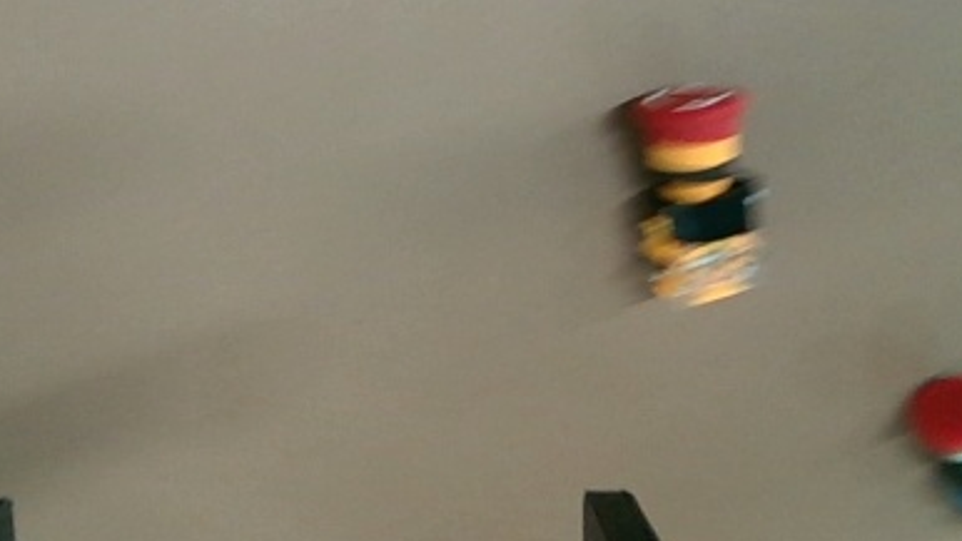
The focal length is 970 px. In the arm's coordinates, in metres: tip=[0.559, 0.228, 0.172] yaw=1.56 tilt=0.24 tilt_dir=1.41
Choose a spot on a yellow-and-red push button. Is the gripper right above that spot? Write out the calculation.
Yellow-and-red push button: pixel (694, 195)
Where the gripper would land: (206, 261)
Gap right in the image ~ 0.176 m
Gap up in the image ~ 0.016 m
Image right, in the arm's axes = (cos(yaw), sin(yaw)) = (cos(1.56), sin(1.56)) = (0.011, 1.000)
Image up, in the arm's axes = (-sin(yaw), cos(yaw)) = (-1.000, 0.011)
Move = gap right * image right + gap up * image up = 0.176 * (0.011, 1.000) + 0.016 * (-1.000, 0.011) = (-0.014, 0.176) m
Goal = tip + move = (0.559, 0.228) + (-0.014, 0.176) = (0.545, 0.404) m
Length of the move = sqrt((-0.014)**2 + 0.176**2) = 0.177 m
Lined up (within 0.02 m)? 0.177 >= 0.02, so no
